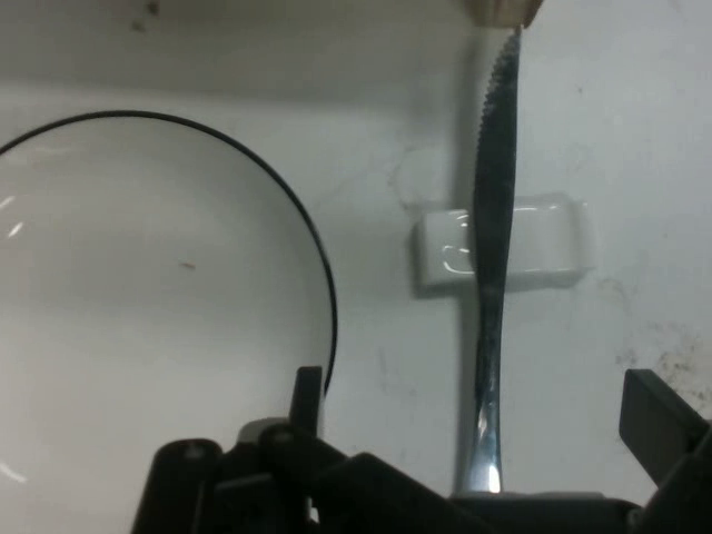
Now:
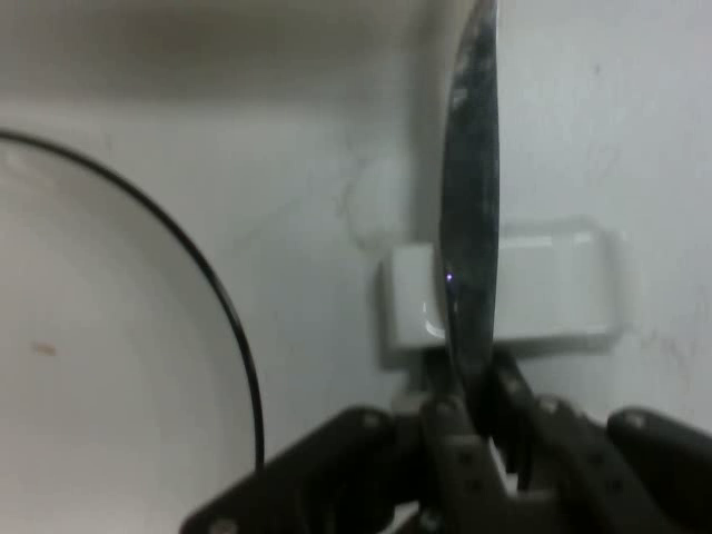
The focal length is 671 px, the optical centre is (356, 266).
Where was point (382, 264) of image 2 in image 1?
[417, 224]
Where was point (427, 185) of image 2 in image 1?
[452, 168]
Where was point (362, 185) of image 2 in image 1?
[406, 166]
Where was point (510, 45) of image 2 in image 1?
[517, 70]
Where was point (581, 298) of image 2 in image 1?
[554, 249]
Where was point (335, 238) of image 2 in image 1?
[386, 202]
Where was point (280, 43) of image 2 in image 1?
[353, 64]
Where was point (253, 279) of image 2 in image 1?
[328, 228]
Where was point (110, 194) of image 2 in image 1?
[234, 165]
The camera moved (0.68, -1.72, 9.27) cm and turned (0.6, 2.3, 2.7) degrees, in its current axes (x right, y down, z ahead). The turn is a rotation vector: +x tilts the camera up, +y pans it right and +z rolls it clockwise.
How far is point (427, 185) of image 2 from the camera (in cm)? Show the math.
Same point in image 1: (452, 168)
Lens distortion: small
Corrected for the turn = (452, 168) rotated by (-0.6, -2.3, -2.7) degrees = (420, 172)
Disparity in y = 172 - 185 = -13 px
Pixels from centre = 172 - 266 = -94 px
Depth = (focal length * move down - pixels from centre * move ahead) / disparity = (671 * (-1.72) - (-94) * 9.27) / (-13) = (-1154.12 - (-871.38)) / (-13) = -282.74 / (-13) = 21.7 cm
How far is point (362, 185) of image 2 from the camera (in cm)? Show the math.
Same point in image 1: (406, 166)
Lens distortion: small
Corrected for the turn = (406, 166) rotated by (-0.6, -2.3, -2.7) degrees = (374, 172)
Disparity in y = 172 - 185 = -13 px
Pixels from centre = 172 - 266 = -94 px
Depth = (focal length * move down - pixels from centre * move ahead) / disparity = (671 * (-1.72) - (-94) * 9.27) / (-13) = (-1154.12 - (-871.38)) / (-13) = -282.74 / (-13) = 21.7 cm
